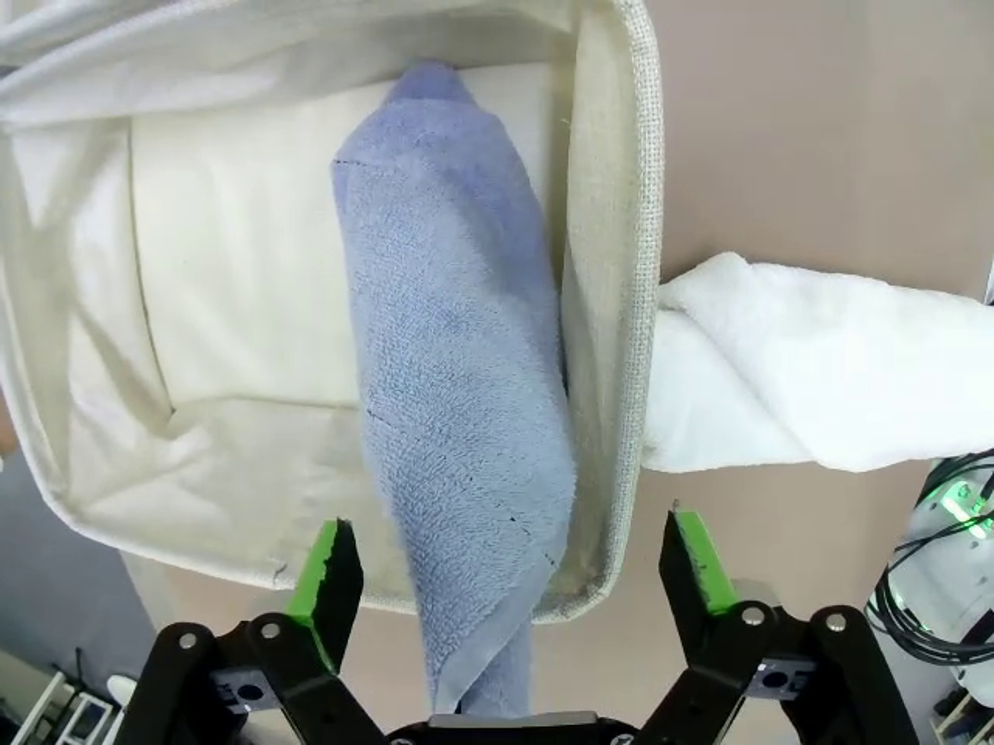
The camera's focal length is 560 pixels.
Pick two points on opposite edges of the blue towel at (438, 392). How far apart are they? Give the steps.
Real span ≈ 6.8 cm
Edges: (363, 402), (562, 378)
Span in the image = √((562 - 363)² + (402 - 378)²) = 200 px
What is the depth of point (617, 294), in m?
0.161
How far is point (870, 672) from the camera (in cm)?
7.2
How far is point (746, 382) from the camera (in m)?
0.226
